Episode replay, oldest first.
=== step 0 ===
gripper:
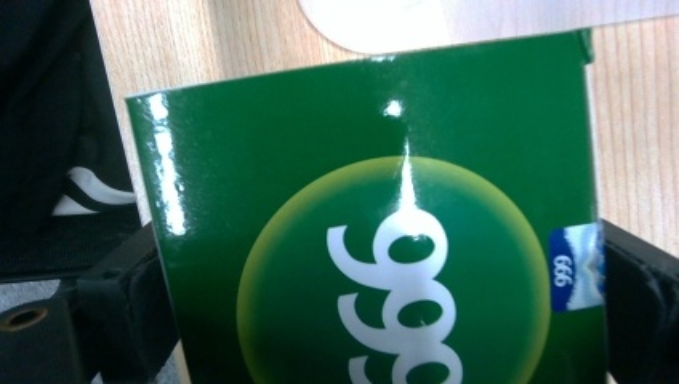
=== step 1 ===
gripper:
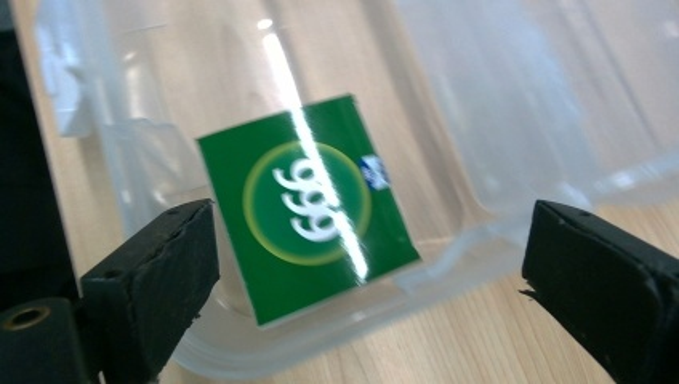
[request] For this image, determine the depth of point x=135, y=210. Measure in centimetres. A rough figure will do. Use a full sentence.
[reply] The picture puts point x=135, y=210 at a depth of 22 cm.
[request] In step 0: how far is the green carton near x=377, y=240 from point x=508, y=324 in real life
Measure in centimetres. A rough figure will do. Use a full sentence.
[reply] A string stretched from point x=508, y=324 to the green carton near x=377, y=240 would measure 3 cm.
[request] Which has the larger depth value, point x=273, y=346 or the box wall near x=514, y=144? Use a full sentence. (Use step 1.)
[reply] Between point x=273, y=346 and the box wall near x=514, y=144, the more distant from the lens is the box wall near x=514, y=144.
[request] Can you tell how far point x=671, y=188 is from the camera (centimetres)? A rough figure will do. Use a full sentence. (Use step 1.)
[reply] The range from the camera to point x=671, y=188 is 29 cm.
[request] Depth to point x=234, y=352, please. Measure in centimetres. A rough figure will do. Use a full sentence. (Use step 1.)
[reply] The distance between the lens and point x=234, y=352 is 21 cm.
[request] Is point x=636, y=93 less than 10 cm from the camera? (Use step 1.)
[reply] No.
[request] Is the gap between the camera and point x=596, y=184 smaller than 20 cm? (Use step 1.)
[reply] No.
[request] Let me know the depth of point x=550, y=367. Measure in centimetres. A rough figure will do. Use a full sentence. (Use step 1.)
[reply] The estimated depth of point x=550, y=367 from the camera is 24 cm.
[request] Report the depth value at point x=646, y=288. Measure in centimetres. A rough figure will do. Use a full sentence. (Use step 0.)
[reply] In camera coordinates, point x=646, y=288 has a depth of 6 cm.
